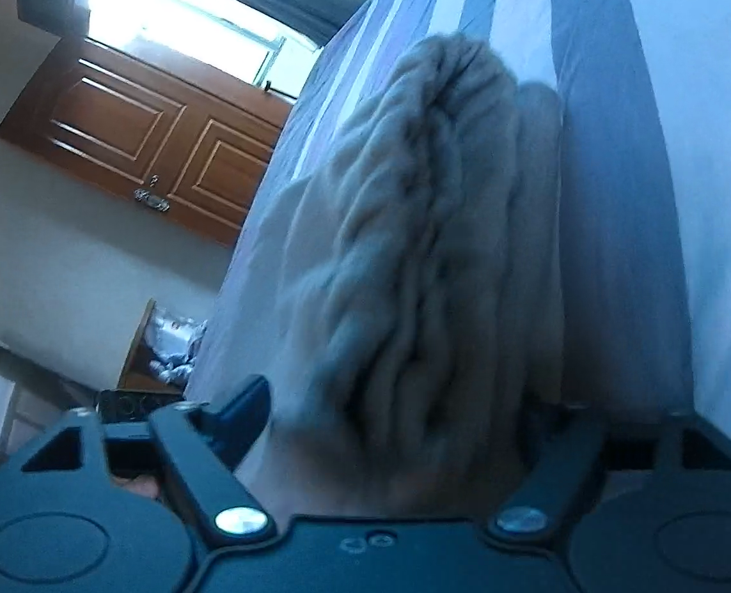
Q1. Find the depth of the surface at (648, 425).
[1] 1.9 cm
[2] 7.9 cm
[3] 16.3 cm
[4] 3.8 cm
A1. [2] 7.9 cm

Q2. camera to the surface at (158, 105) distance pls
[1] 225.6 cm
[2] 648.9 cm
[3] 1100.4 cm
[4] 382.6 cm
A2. [1] 225.6 cm

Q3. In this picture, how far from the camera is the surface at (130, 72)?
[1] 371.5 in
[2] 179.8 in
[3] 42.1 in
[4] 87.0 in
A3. [4] 87.0 in

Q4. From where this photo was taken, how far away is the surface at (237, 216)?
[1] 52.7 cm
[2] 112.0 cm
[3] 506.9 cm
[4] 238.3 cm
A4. [4] 238.3 cm

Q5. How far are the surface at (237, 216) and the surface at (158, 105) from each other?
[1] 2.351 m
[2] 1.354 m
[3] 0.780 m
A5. [3] 0.780 m

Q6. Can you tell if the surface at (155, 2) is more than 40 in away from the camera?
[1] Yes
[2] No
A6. [1] Yes

